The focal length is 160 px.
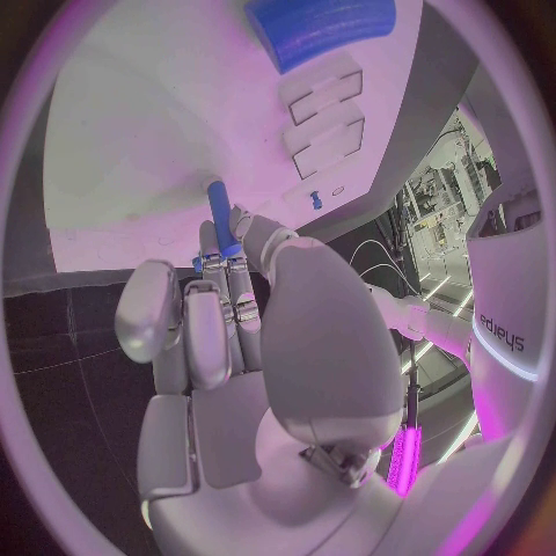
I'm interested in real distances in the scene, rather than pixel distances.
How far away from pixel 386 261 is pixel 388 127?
0.65 meters

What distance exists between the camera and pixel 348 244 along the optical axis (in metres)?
0.66

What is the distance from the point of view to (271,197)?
193 millimetres

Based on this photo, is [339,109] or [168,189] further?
[168,189]

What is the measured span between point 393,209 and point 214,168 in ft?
2.66

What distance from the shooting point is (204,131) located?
8.3 cm

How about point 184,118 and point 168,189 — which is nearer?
point 184,118

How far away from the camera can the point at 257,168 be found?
138mm

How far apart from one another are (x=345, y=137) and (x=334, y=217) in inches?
11.53

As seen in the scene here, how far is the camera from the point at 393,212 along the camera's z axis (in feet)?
1.96

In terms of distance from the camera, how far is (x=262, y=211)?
0.709 ft

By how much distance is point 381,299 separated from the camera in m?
0.39

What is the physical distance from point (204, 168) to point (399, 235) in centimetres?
79.6

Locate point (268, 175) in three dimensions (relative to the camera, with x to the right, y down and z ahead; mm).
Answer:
(-5, -86, 152)

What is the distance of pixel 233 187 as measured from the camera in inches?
5.87

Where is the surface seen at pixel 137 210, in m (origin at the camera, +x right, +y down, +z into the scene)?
(-0.127, -0.050, 0.109)

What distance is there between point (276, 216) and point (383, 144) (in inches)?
7.19

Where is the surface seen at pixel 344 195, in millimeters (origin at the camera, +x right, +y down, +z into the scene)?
(136, -123, 260)

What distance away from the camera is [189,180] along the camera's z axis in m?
0.11

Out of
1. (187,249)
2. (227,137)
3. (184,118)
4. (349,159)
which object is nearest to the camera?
(184,118)

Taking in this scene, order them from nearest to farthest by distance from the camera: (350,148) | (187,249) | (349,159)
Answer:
(350,148) < (349,159) < (187,249)

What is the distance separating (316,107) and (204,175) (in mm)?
100

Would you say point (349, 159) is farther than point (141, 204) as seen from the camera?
Yes
